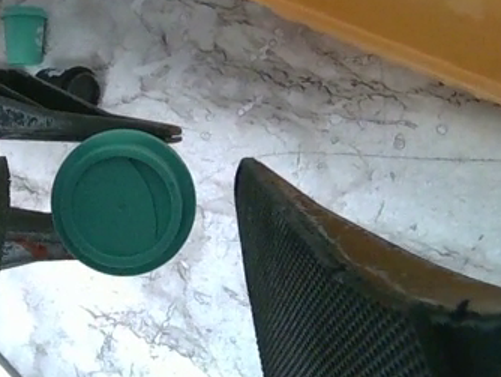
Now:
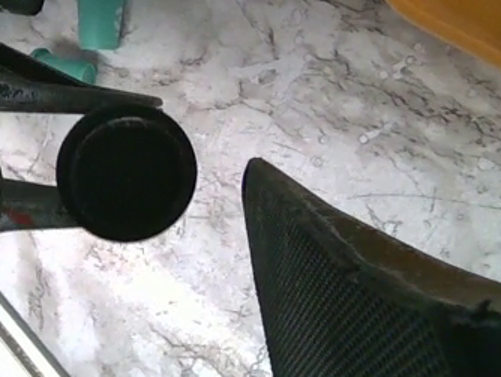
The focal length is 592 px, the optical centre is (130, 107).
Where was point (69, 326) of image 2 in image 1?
[6, 315]
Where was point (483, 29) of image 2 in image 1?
[324, 10]
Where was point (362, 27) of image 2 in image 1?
[233, 21]
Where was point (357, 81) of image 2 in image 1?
[233, 65]
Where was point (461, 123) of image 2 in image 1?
[314, 88]
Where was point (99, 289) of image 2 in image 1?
[31, 275]
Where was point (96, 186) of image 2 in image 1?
moved
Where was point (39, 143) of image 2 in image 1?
out of view
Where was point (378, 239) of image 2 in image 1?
on the gripper
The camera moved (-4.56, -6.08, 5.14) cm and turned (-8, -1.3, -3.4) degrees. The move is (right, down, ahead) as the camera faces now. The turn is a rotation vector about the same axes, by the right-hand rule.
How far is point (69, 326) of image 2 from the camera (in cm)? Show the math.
Same point in image 1: (6, 315)
Lens distortion: small
Without the rotation = (6, 315) rotated by (8, 1.3, 3.4) degrees = (15, 218)
Shift in y = 218 - 326 = -108 px
Pixels from centre = 218 - 107 = 111 px
Depth = (focal length * move down - pixels from centre * move ahead) / shift = (592 * (-6.08) - 111 * 5.14) / (-108) = (-3599.36 - 570.54) / (-108) = -4169.9 / (-108) = 38.6 cm
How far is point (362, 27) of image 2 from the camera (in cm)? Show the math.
Same point in image 1: (233, 21)
Lens distortion: small
Without the rotation = (233, 21) rotated by (8, 1.3, 3.4) degrees = (258, -59)
Shift in x = 258 - 362 = -104 px
Pixels from centre = 258 - 130 = 128 px
Depth = (focal length * move right - pixels from centre * move ahead) / shift = (592 * (-4.56) - 128 * 5.14) / (-104) = (-2699.52 - 657.92) / (-104) = -3357.44 / (-104) = 32.3 cm
